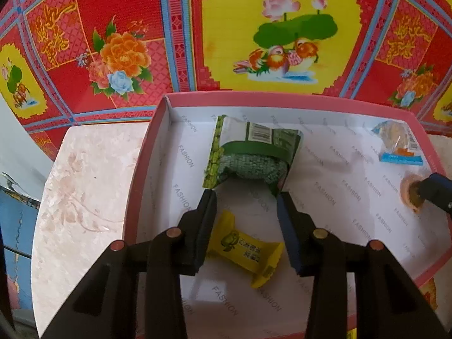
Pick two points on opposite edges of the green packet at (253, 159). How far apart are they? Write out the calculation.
Actual size ~ 5.4 cm
Edge pixels: (210, 150), (289, 167)
Size in pixels = sqrt((289 - 210)**2 + (167 - 150)**2) = 81 px
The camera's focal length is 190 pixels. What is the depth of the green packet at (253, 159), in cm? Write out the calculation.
Depth = focal length * actual size / size in pixels = 190 * 5.4 / 81 = 12.7 cm
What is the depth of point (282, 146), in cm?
12.6
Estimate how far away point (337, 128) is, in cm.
18.3
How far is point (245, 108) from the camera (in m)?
0.164
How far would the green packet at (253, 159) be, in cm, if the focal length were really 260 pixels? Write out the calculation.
Depth = focal length * actual size / size in pixels = 260 * 5.4 / 81 = 17.3 cm
